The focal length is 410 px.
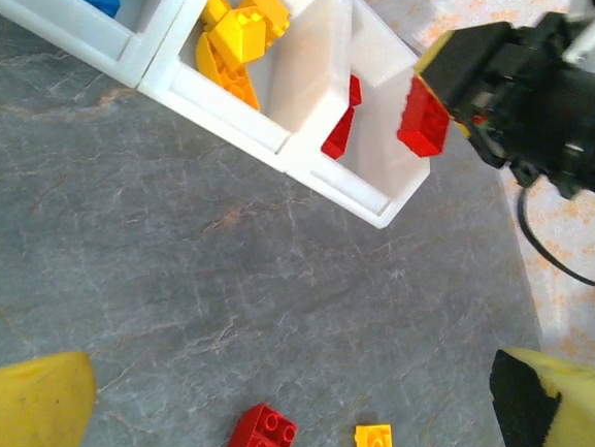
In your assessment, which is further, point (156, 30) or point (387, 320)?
point (387, 320)

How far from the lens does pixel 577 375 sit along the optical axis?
77 millimetres

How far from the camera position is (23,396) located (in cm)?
7.1

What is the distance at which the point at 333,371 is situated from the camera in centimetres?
32.3

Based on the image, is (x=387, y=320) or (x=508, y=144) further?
(x=387, y=320)

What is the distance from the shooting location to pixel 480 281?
1.804 ft

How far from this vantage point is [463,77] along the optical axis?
9.87 inches

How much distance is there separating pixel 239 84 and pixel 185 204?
0.108 meters

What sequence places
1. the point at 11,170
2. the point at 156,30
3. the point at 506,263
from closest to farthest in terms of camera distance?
the point at 11,170
the point at 156,30
the point at 506,263

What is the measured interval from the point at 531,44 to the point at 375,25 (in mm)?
191

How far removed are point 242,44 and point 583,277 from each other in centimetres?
62.9

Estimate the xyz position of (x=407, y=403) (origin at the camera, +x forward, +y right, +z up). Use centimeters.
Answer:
(37.4, 10.1, -16.4)

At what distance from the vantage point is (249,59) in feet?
0.982

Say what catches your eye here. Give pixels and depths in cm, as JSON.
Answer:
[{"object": "worktop", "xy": [270, 283], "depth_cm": 30.6}]

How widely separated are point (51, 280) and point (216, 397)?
119mm

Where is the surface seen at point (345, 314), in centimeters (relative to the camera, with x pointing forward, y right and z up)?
(35.2, 4.2, -7.8)

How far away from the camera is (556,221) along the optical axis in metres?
0.691

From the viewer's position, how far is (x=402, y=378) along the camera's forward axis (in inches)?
14.95
